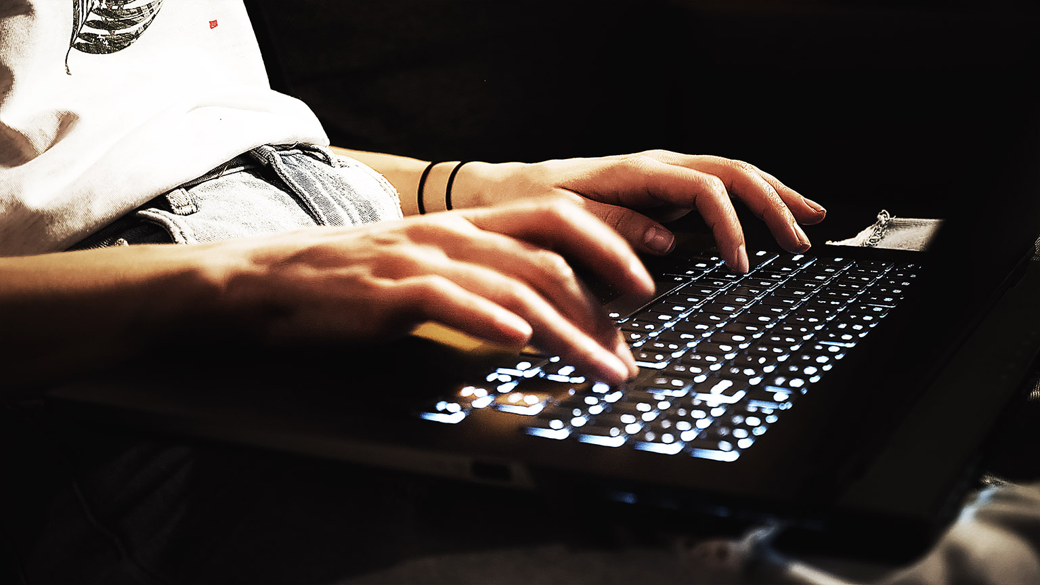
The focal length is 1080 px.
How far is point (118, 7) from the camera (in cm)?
70.9
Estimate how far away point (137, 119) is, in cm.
68.3
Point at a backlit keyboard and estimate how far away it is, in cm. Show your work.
Location: (697, 356)
Edges: (418, 414), (909, 286)
Apparent size = sqrt((909 - 418)**2 + (414 - 286)**2) = 507 px
Physical size ~ 23.0 cm
Depth = focal length * physical size / apparent size = 1080 * 23.0 / 507 = 49.0 cm
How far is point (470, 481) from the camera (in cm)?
40.7
